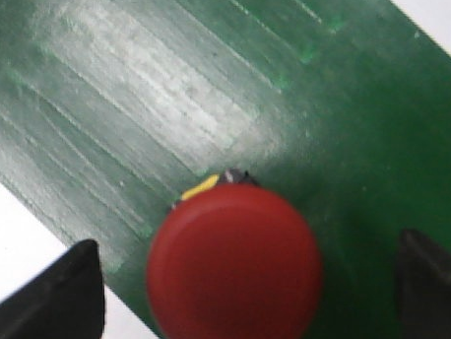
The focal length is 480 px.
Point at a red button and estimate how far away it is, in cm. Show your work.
Location: (234, 265)
Edge pixels: (153, 313), (315, 243)
Size in pixels = √((315 - 153)² + (313 - 243)²) = 176 px
Real size ≈ 4.5 cm
Distance from the camera = focal length × real size / size in pixels = 480 × 4.5 / 176 = 12.3 cm
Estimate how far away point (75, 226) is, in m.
0.18
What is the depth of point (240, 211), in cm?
12.2
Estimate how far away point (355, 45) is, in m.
0.18
